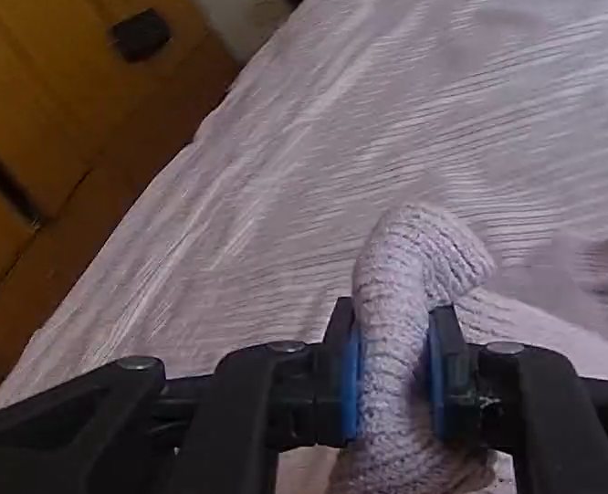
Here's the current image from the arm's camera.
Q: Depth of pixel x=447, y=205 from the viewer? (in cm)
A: Approximately 45.9 centimeters.
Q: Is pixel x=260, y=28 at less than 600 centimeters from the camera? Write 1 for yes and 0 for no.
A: 1
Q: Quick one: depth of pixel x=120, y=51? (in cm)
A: Approximately 244.5 centimeters.
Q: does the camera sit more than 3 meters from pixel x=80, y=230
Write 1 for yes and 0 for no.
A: 0
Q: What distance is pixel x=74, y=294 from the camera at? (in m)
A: Approximately 0.901 meters.
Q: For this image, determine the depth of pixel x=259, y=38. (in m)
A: Approximately 2.751 meters.
